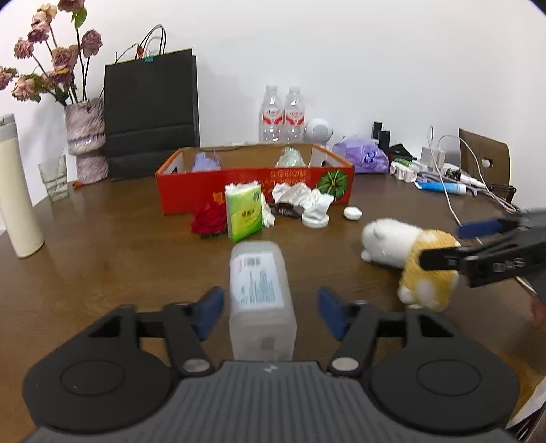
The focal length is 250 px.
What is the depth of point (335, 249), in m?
0.311
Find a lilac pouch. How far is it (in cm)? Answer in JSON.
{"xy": [368, 159], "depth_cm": 60.1}
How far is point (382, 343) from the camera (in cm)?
17.8
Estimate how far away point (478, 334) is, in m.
0.173
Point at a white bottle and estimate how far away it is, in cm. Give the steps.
Location: (272, 114)
Opposite edges: (260, 113), (283, 115)
Size in pixels = √((283 − 260)² + (115 − 113)²) = 23 px
True size ≈ 6.2 cm
Depth = focal length × true size / size in pixels = 250 × 6.2 / 23 = 67.4 cm
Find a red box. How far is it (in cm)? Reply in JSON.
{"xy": [184, 191], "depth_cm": 37.1}
